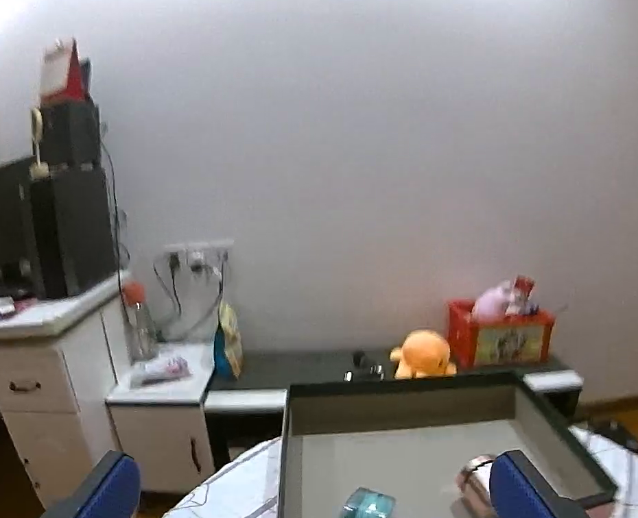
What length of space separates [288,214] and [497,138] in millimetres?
777

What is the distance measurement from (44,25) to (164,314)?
127.8cm

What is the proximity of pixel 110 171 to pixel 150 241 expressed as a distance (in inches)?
11.49

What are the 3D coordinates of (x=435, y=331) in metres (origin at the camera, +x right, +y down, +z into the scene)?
(0.423, 0.252, 1.471)

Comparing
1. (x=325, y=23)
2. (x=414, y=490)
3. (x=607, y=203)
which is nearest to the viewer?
(x=414, y=490)

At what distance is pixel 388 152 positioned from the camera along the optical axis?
135.8 cm

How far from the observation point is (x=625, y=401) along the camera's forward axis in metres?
1.574

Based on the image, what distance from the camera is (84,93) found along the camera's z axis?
111.0 cm

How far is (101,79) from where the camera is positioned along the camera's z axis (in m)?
1.266

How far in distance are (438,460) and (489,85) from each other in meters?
1.340

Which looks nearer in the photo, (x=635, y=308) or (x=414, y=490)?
(x=414, y=490)

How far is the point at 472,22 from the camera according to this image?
1280 mm

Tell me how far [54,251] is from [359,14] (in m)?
1.209

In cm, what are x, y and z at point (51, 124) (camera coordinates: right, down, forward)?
(-76.3, -42.8, 101.4)

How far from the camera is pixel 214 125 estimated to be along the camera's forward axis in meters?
1.319

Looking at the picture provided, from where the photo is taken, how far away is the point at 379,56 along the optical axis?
1.298 m

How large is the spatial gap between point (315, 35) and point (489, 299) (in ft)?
3.418

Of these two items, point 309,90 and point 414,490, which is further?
point 309,90

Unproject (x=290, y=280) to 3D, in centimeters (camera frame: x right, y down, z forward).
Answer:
(-9.6, 7.2, 142.2)

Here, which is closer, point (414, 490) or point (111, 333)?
point (414, 490)

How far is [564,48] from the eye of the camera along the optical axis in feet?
4.257

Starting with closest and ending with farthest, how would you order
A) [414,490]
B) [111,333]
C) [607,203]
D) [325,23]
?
[414,490] → [111,333] → [325,23] → [607,203]

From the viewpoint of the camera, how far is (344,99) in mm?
1322
